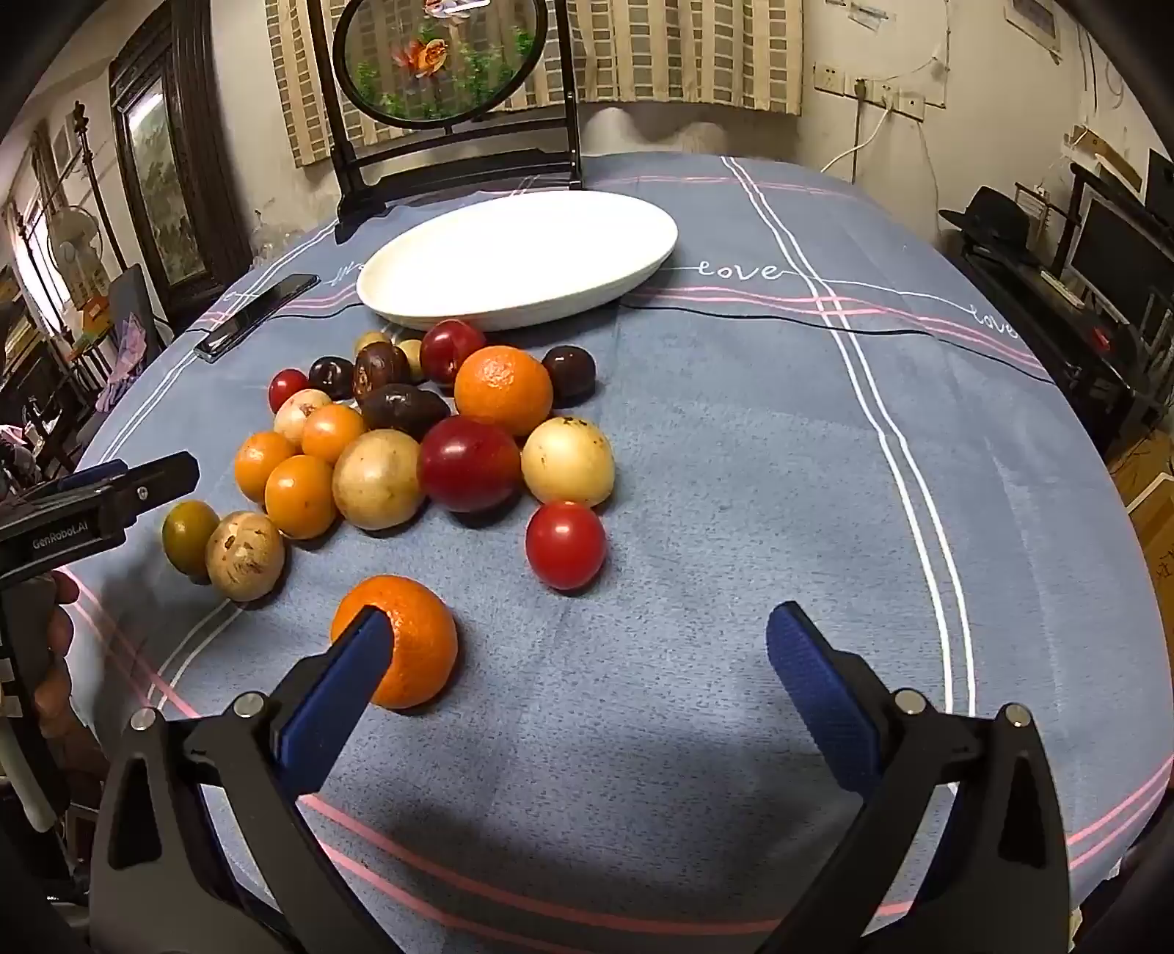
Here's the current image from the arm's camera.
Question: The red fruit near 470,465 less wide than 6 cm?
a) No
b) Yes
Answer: b)

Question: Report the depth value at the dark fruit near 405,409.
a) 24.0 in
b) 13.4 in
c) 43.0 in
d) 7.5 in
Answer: d)

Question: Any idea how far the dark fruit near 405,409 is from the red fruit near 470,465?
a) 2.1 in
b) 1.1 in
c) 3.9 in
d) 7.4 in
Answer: a)

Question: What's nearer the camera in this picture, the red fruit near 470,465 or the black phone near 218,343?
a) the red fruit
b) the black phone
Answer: a)

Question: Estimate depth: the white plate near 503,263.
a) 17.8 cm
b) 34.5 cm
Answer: b)

